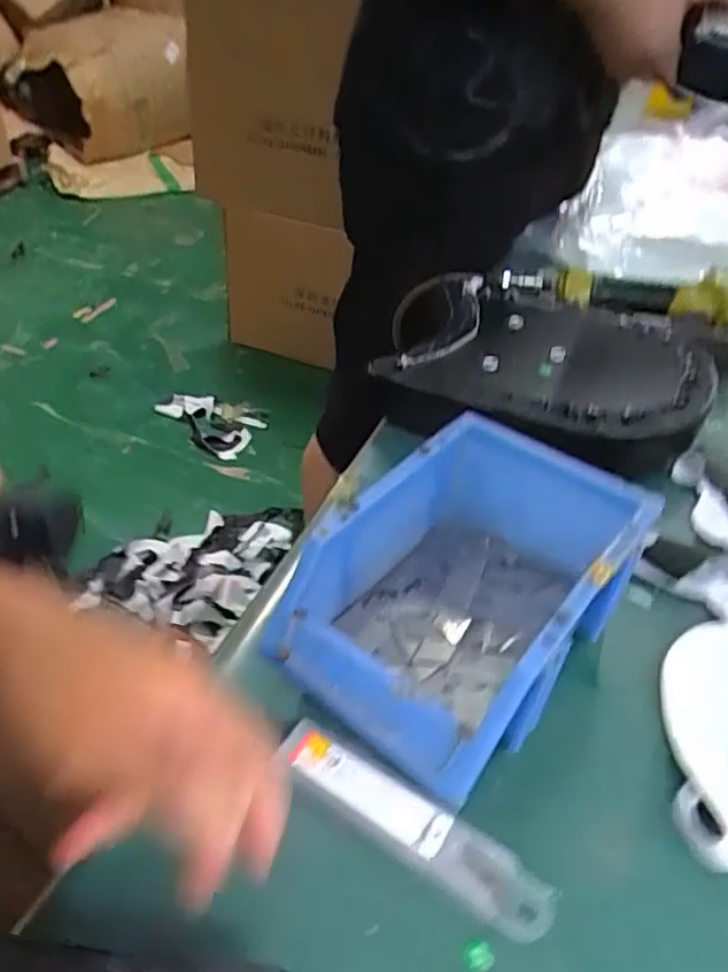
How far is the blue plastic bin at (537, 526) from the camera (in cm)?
37.1
